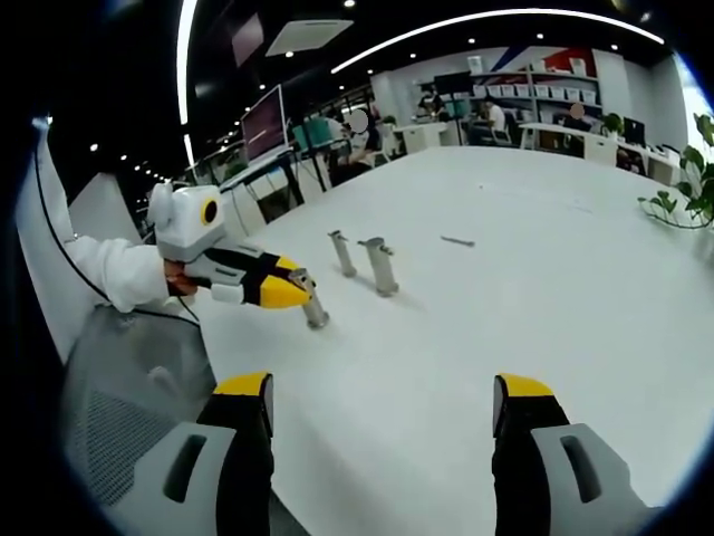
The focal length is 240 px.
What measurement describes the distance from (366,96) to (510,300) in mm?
6408

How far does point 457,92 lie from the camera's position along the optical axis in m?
2.77

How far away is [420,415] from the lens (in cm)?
14.8

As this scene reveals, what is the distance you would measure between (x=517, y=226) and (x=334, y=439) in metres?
0.36

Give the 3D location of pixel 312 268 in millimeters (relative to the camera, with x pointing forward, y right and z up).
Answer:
(359, -92, 8)

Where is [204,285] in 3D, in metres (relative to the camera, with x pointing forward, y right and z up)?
(0.190, -0.165, -0.011)

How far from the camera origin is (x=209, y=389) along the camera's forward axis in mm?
223

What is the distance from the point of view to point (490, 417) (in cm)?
13.0

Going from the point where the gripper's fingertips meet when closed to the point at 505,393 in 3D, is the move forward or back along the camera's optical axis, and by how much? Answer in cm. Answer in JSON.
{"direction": "back", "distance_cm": 5.8}

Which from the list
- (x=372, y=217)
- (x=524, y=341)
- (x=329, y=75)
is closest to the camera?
(x=524, y=341)

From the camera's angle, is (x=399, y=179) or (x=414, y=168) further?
(x=414, y=168)

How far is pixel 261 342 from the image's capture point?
9.89 inches

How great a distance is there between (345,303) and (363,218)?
9.75 inches

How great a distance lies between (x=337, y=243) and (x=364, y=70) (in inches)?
258.08

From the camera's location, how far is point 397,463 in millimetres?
122

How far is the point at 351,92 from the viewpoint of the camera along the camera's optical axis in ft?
15.12

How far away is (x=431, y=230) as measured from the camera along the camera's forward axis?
361 mm

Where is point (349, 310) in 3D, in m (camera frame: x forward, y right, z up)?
(0.260, -0.025, -0.041)

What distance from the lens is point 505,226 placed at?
12.60 inches

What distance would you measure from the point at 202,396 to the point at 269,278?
183mm

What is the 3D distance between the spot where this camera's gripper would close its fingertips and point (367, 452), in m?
0.07

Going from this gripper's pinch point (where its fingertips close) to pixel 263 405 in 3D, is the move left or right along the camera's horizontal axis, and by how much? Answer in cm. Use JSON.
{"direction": "left", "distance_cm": 4.1}

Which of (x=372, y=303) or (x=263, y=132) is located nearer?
(x=372, y=303)

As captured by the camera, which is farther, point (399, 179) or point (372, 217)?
point (399, 179)

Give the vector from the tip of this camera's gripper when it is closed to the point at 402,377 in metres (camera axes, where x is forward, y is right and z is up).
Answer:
(0.054, 0.020, -0.023)

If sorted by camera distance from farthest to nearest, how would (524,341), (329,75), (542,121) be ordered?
(542,121) → (329,75) → (524,341)

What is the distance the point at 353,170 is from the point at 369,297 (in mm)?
2417
